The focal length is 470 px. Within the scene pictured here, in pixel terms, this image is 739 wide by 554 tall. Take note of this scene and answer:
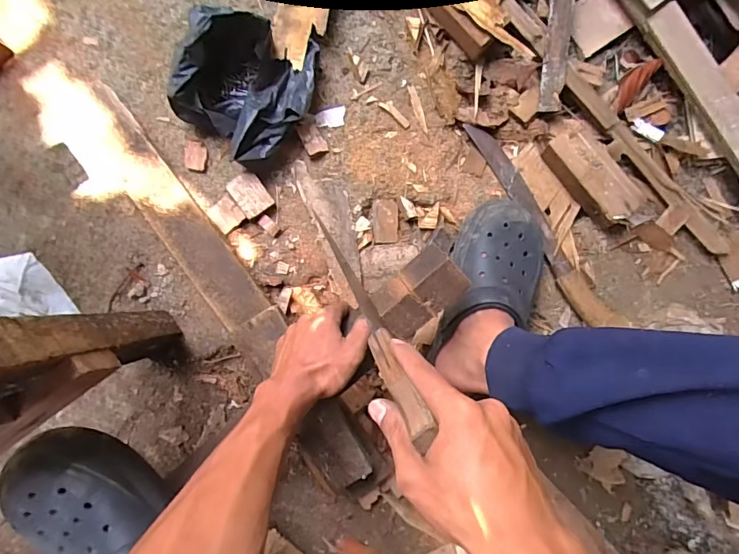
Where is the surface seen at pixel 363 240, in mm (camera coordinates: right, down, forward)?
(-9, -50, 647)

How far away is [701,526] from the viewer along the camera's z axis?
661mm

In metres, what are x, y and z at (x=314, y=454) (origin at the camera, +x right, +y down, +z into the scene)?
(-0.065, 0.210, 0.550)

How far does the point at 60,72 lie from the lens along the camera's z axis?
632mm

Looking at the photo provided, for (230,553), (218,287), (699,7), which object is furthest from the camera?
(699,7)

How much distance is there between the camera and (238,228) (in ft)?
2.07

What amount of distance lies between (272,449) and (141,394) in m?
0.34

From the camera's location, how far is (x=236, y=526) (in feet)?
0.97

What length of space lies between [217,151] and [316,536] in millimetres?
535

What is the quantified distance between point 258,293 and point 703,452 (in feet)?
1.55

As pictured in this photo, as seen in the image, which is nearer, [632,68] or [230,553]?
[230,553]

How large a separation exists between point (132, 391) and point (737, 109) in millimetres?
882

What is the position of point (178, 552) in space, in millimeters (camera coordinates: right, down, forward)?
(-110, 159, 268)

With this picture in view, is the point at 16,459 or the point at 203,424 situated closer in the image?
the point at 16,459

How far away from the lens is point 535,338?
0.49 m

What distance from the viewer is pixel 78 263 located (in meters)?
0.62

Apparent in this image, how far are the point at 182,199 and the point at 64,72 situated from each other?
9.83 inches

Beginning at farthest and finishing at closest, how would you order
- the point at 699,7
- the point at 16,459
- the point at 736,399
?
the point at 699,7, the point at 16,459, the point at 736,399

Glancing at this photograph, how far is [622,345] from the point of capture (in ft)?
1.38

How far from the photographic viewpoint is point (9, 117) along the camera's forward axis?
0.62m

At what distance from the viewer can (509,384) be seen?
0.49 m

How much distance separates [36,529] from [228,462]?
0.830ft

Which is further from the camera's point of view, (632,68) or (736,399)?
(632,68)
